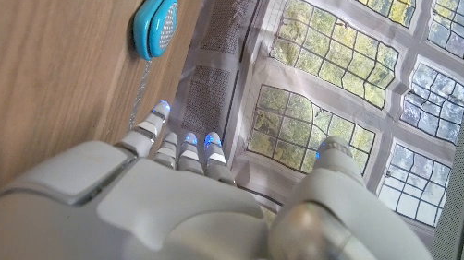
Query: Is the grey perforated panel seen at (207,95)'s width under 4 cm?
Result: No.
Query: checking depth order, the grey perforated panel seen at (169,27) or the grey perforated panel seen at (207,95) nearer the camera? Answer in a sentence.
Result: The grey perforated panel seen at (169,27) is closer.
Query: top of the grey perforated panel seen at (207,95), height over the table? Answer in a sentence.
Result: It reaches 11.8 cm.
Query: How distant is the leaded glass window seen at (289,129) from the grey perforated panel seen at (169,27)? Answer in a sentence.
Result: They're about 36.3 cm apart.
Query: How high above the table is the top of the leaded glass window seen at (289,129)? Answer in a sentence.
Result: It reaches 51.4 cm.
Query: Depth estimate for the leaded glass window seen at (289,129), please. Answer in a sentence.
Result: The depth is 49.3 cm.
